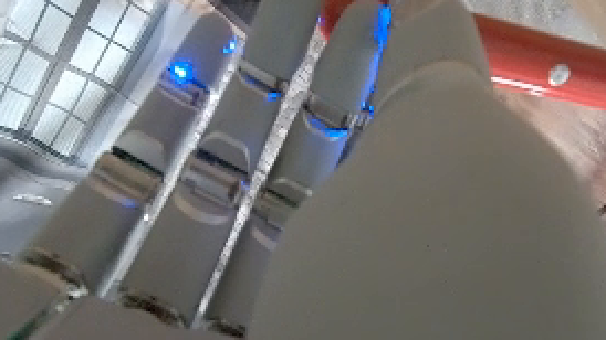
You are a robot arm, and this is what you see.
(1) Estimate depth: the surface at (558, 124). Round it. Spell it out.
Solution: Eighty-eight centimetres
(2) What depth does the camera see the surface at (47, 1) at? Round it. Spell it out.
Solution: Sixty-eight centimetres
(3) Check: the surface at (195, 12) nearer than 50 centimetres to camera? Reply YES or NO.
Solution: NO
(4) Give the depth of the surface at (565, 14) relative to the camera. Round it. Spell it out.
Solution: Seventy-eight centimetres
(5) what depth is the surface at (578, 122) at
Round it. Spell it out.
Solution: Eighty-eight centimetres
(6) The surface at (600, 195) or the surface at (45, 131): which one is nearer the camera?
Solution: The surface at (45, 131)
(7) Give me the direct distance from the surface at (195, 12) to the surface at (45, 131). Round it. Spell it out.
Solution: Twenty-eight centimetres
